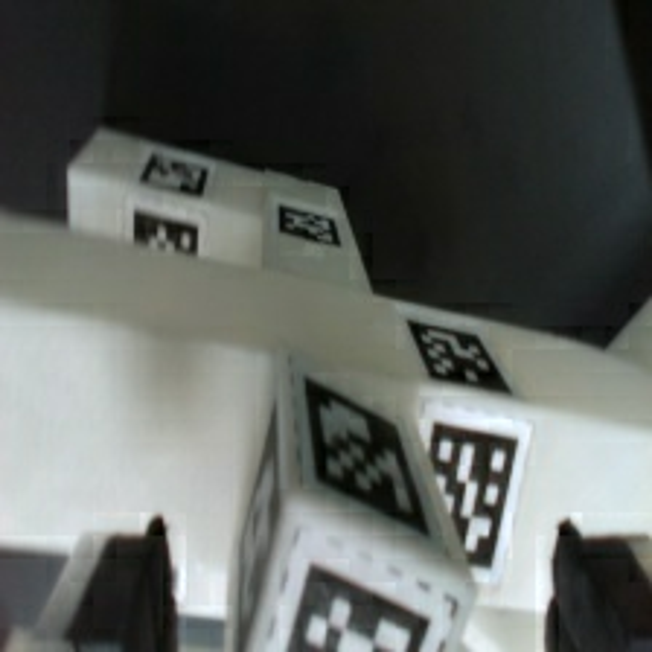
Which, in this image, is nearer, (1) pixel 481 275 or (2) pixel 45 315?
(2) pixel 45 315

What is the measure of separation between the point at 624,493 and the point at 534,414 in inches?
1.09

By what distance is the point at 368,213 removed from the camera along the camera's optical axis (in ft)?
0.626

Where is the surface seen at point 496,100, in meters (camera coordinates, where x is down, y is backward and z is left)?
(-0.050, -0.187, -0.067)

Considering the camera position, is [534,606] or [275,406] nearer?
[275,406]

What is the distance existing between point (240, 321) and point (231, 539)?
2.6cm

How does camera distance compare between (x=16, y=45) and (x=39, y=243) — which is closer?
(x=39, y=243)

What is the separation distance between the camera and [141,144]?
0.170 m

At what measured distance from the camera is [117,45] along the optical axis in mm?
167

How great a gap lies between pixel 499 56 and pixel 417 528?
14.7 centimetres

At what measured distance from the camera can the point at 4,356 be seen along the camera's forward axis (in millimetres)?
83

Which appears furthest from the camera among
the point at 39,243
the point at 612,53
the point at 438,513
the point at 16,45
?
the point at 612,53

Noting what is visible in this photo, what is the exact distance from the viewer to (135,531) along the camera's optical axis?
93 millimetres

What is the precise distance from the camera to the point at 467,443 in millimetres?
98

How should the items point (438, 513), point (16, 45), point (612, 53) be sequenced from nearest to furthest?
point (438, 513) → point (16, 45) → point (612, 53)

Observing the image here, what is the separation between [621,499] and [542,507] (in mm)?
20

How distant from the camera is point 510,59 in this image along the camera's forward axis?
184mm

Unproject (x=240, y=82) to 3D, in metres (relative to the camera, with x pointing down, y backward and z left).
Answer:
(-0.051, -0.174, 0.034)

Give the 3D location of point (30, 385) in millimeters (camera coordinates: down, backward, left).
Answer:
(7, -84, 55)

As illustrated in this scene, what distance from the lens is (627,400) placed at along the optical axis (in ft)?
0.371

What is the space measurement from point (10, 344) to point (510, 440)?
9.9cm

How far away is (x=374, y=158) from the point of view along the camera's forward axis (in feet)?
0.612

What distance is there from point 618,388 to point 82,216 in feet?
0.514
